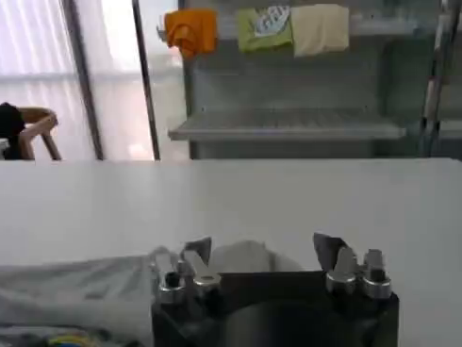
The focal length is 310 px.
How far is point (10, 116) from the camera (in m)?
1.691
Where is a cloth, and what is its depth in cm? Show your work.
Position in the image: (320, 21)
Edge pixels: (293, 32), (348, 26)
Size in pixels = √((348 - 293)² + (32 - 26)²) = 55 px
Physical size ≈ 18.5 cm
Depth = focal length × physical size / size in pixels = 310 × 18.5 / 55 = 104.3 cm
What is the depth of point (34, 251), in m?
0.373
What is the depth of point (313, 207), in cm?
46.0
